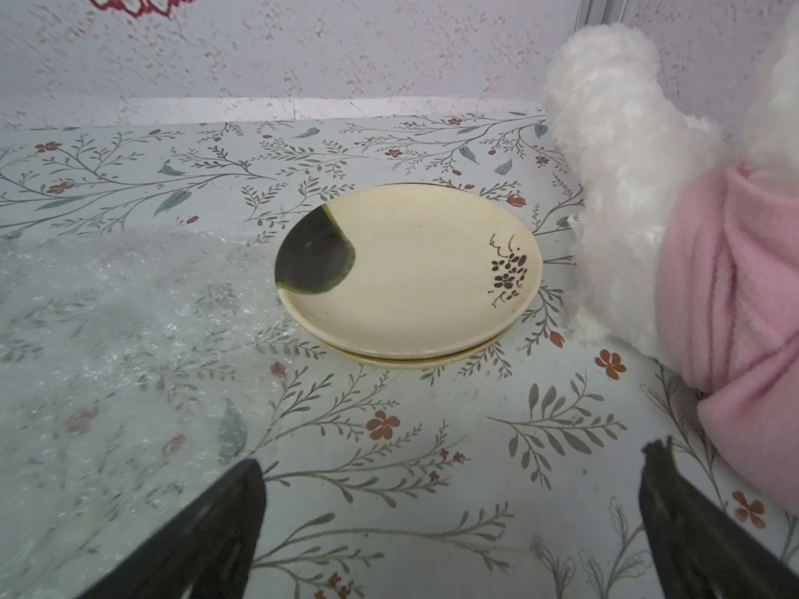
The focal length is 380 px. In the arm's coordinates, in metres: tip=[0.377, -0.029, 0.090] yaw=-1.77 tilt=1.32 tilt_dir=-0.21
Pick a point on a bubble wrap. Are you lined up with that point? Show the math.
Bubble wrap: at (60, 345)
Spot straight below the gripper: (447, 575)
Offset right in the image ≈ -0.210 m
Offset up in the image ≈ 0.089 m
Image right, in the arm's axes = (cos(yaw), sin(yaw)) = (cos(-1.77), sin(-1.77)) = (-0.198, -0.980)
Image up, in the arm's axes = (-sin(yaw), cos(yaw)) = (0.980, -0.198)
Move = offset right · image right + offset up · image up = -0.210 · (-0.198, -0.980) + 0.089 · (0.980, -0.198) = (0.129, 0.188) m
Goal = tip + move = (0.377, -0.029) + (0.129, 0.188) = (0.506, 0.159) m
Distance to move = √(0.129² + 0.188²) = 0.228 m
Lined up (within 0.02 m)? 0.228 ≥ 0.02, so no
